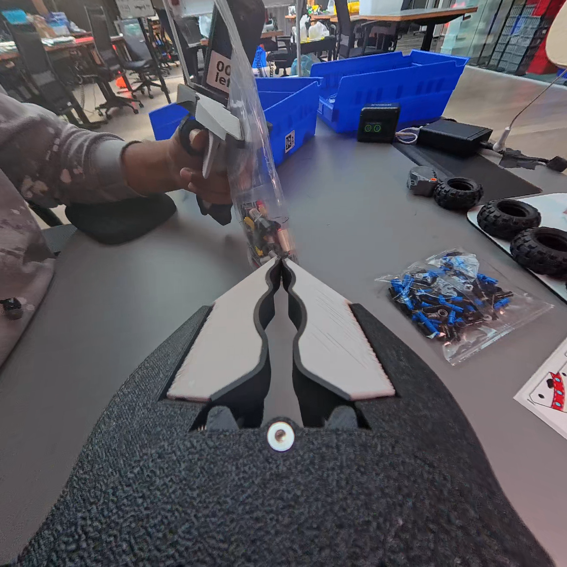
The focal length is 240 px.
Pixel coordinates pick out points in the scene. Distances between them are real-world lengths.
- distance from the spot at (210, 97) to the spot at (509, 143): 2793 millimetres
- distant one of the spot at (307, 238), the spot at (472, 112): the spot at (472, 112)
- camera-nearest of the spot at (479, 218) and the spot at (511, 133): the spot at (479, 218)
